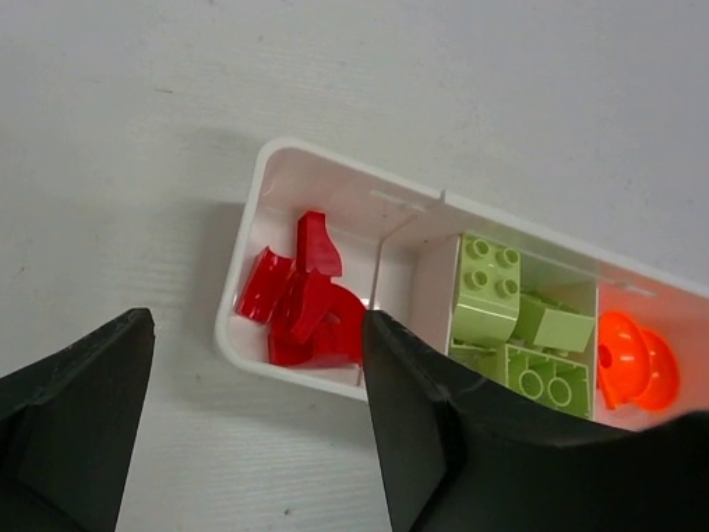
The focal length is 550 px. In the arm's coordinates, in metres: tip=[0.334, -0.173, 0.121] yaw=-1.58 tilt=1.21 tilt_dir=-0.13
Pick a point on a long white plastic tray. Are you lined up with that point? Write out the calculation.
Long white plastic tray: pixel (395, 229)
Where the gripper would land if lowered straight down: (224, 350)
Gap right in the image ~ 0.094 m
Gap up in the image ~ 0.071 m
Image right, in the arm's axes = (cos(yaw), sin(yaw)) = (cos(-1.58), sin(-1.58)) = (-0.009, -1.000)
Image up, in the arm's axes = (-sin(yaw), cos(yaw)) = (1.000, -0.009)
Move = gap right * image right + gap up * image up = 0.094 * (-0.009, -1.000) + 0.071 * (1.000, -0.009) = (0.070, -0.095) m
Goal = tip + move = (0.334, -0.173) + (0.070, -0.095) = (0.404, -0.268) m
Distance to move = sqrt(0.070**2 + (-0.095)**2) = 0.118 m
Lined up (within 0.02 m)? 0.118 >= 0.02, so no
